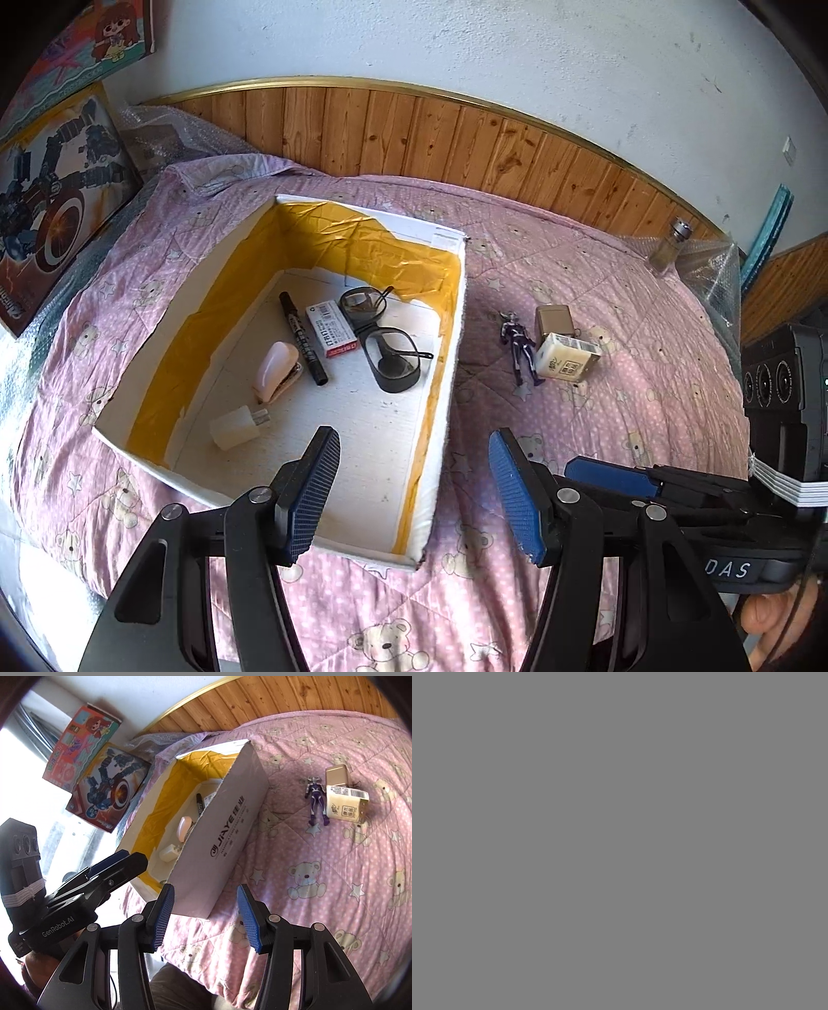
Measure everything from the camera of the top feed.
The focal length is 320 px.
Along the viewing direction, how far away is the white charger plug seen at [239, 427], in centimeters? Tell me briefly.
Depth: 24.2 centimetres.
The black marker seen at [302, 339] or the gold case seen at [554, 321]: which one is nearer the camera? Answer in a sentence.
It looks like the black marker is nearer.
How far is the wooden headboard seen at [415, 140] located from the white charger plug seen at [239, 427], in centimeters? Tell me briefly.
About 61.7 centimetres apart.
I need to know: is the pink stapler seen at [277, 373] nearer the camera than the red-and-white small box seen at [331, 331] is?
Yes
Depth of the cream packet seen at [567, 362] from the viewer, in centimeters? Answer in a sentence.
It's 35.5 centimetres away.
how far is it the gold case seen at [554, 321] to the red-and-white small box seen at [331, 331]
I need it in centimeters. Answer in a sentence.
I'd say 27.1 centimetres.
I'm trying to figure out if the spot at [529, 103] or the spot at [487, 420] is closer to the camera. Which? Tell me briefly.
Looks like the spot at [487, 420].
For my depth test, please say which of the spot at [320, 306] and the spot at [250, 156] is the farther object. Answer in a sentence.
The farther one is the spot at [250, 156].
